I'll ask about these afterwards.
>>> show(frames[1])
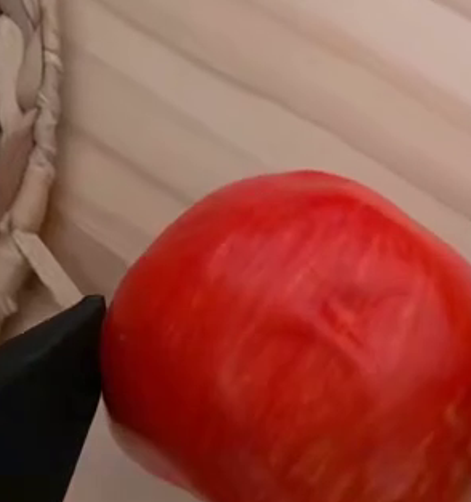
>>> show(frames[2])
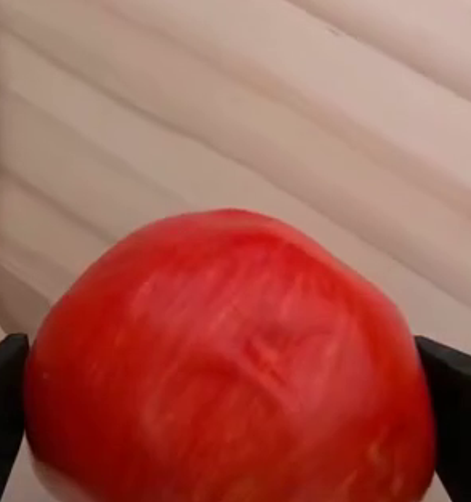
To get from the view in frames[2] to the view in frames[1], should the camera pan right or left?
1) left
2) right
1)
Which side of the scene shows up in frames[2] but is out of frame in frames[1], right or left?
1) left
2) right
2)
